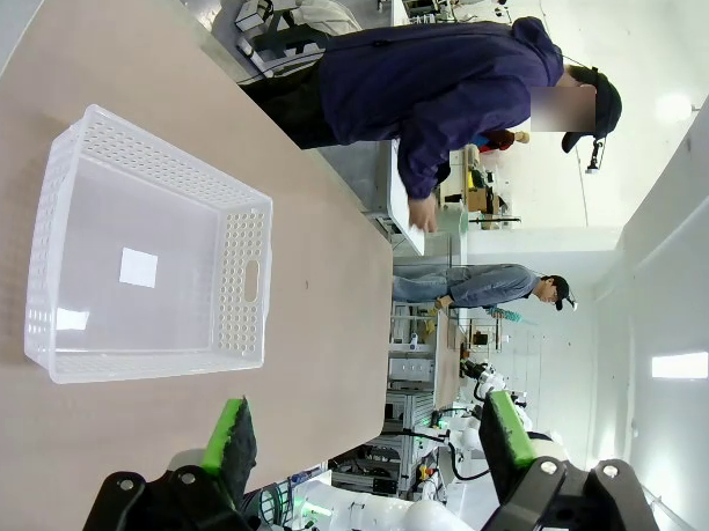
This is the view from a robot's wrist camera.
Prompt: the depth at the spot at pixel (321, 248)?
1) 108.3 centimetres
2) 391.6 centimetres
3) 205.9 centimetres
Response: 1

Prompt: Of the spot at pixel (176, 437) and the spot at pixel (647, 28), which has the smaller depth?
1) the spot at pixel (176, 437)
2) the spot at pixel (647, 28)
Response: 1

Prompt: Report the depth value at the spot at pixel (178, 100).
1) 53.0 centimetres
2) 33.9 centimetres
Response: 1

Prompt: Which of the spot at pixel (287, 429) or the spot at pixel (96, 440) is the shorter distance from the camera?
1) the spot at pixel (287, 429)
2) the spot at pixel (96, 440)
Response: 2

